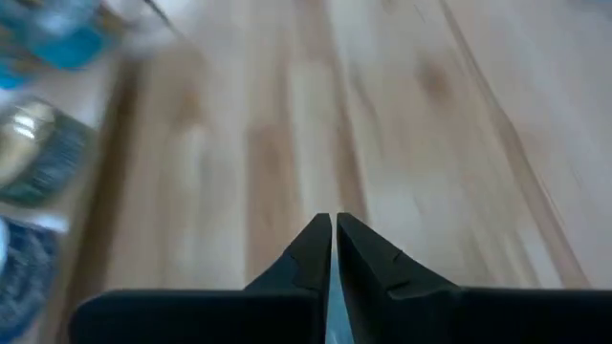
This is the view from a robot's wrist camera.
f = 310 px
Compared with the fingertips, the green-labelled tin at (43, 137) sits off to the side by 0.200m to the left.
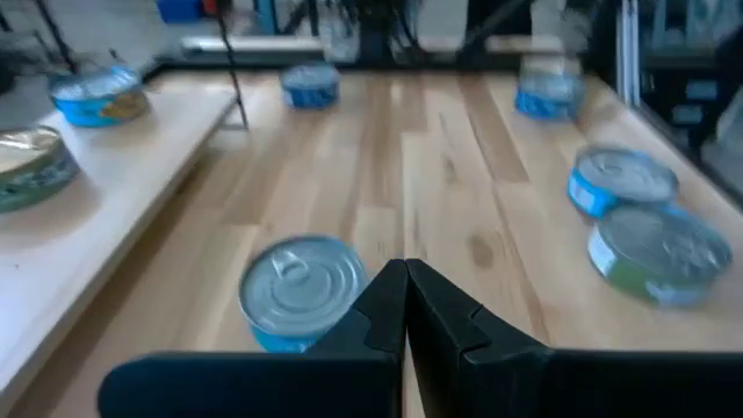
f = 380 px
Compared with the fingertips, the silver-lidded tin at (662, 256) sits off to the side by 0.197m to the right.
